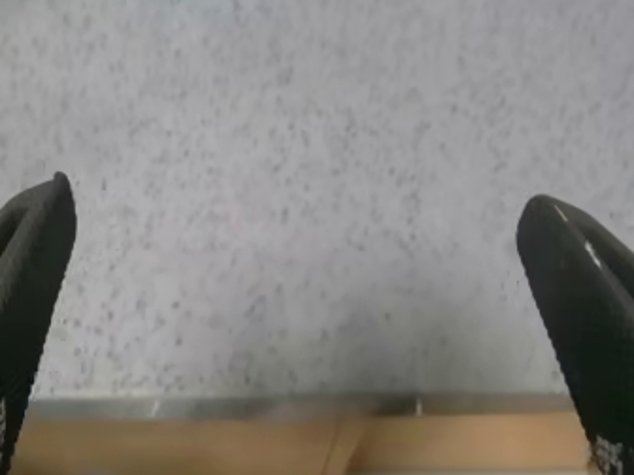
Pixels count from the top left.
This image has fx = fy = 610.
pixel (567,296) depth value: 11.0 cm.
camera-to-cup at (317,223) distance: No cup visible.
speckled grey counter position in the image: (400,172)
